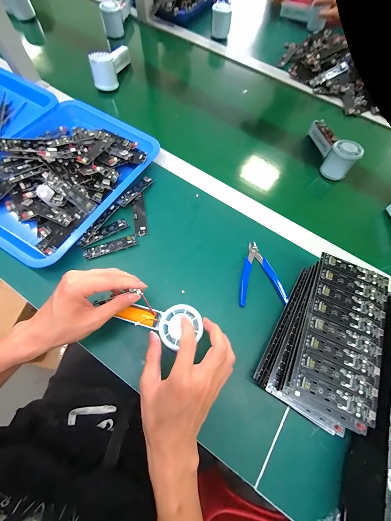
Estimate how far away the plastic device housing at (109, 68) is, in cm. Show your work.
Edge pixels: (101, 51), (111, 91)
Physical size ≈ 10.5 cm
Apparent size = √((111 - 101)² + (91 - 51)²) = 41 px
Focal length ≈ 210 px
Depth = focal length × physical size / apparent size = 210 × 10.5 / 41 = 53.8 cm
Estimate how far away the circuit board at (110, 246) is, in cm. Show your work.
Edge pixels: (82, 256), (136, 239)
Physical size ≈ 9.9 cm
Apparent size = √((136 - 82)² + (256 - 239)²) = 57 px
Depth = focal length × physical size / apparent size = 210 × 9.9 / 57 = 36.5 cm
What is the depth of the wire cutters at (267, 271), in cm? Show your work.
Edge pixels: (249, 242), (285, 304)
Physical size ≈ 12.3 cm
Apparent size = √((285 - 249)² + (304 - 242)²) = 72 px
Depth = focal length × physical size / apparent size = 210 × 12.3 / 72 = 35.9 cm
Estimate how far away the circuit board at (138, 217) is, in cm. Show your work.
Edge pixels: (138, 196), (142, 236)
Physical size ≈ 7.5 cm
Apparent size = √((142 - 138)² + (236 - 196)²) = 40 px
Depth = focal length × physical size / apparent size = 210 × 7.5 / 40 = 39.4 cm
